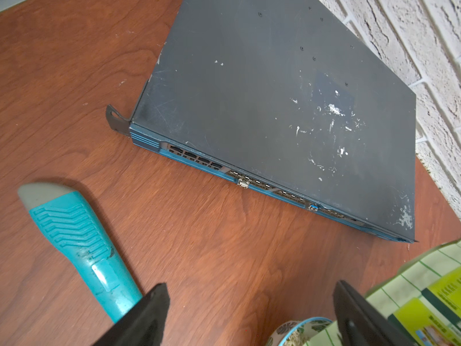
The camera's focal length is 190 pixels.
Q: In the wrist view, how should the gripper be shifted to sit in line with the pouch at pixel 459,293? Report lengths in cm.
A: 16.5 centimetres right, then 5.8 centimetres down.
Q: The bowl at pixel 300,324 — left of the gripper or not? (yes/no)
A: No.
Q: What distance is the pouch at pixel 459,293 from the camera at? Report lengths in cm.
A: Approx. 15.4 centimetres.
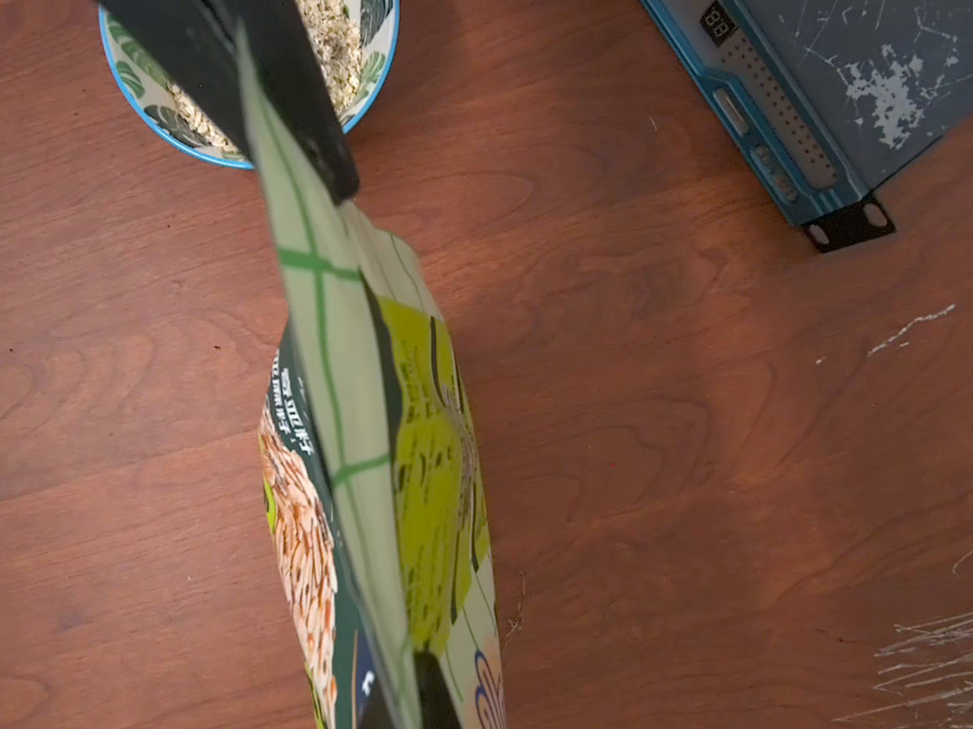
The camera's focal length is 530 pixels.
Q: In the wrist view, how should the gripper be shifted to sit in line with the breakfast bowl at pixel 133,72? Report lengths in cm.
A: 12.0 centimetres left, then 9.9 centimetres up.
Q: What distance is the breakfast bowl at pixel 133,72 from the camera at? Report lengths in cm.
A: Approx. 22.1 centimetres.
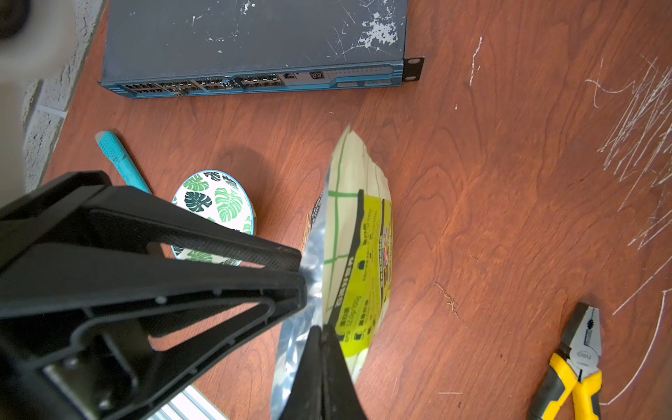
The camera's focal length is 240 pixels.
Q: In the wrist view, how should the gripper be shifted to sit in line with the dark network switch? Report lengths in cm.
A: 9.6 centimetres left, then 12.5 centimetres up.
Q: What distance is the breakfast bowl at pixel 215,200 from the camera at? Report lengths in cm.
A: Approx. 32.6 centimetres.
